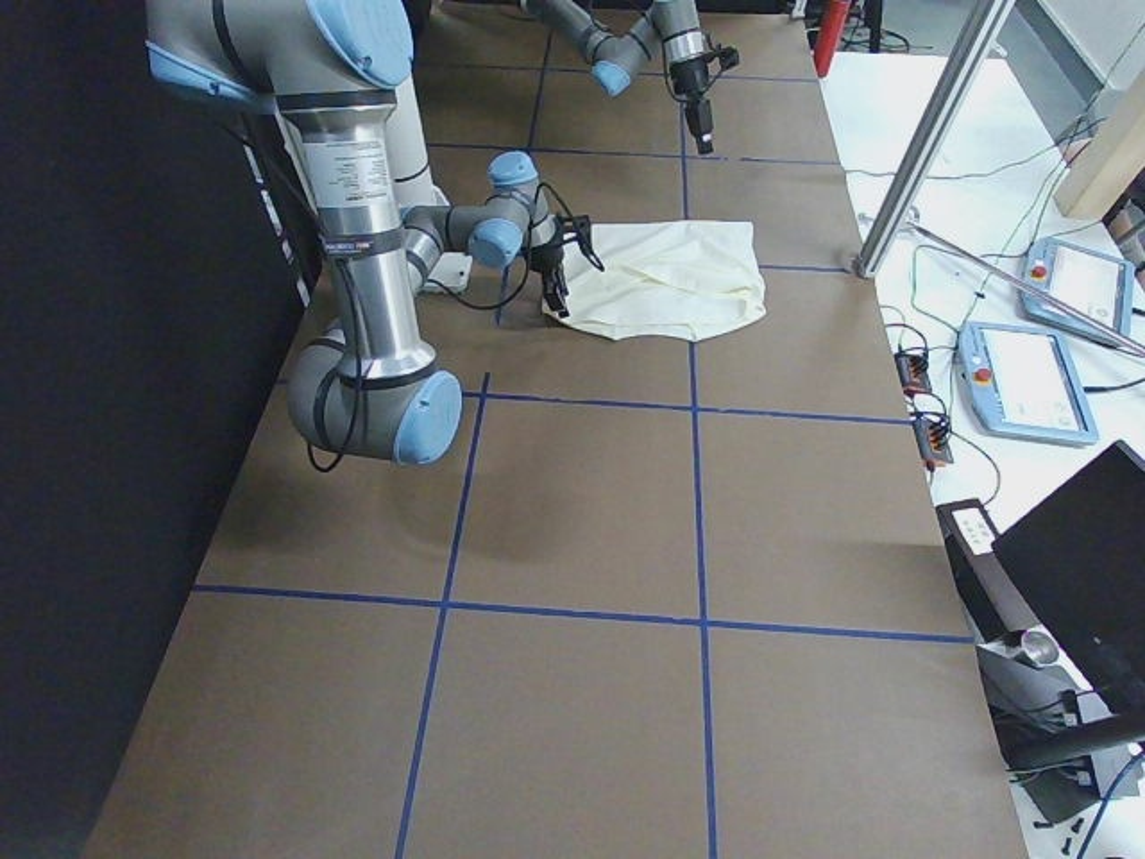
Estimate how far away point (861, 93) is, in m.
2.06
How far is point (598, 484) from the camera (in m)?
1.14
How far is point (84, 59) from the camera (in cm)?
78.5
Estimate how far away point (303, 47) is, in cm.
59.5
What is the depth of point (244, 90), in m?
0.65
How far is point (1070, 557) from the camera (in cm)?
88.1
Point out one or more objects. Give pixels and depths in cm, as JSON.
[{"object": "red cylinder", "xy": [831, 29], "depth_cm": 201.4}, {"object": "black monitor", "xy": [1079, 552], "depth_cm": 86.4}, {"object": "aluminium frame post", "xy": [983, 31], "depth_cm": 101.4}, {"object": "silver metal cup", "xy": [1040, 648], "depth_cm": 106.4}, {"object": "wooden beam", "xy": [1101, 169], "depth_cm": 161.3}]
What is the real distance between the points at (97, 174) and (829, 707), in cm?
119.5
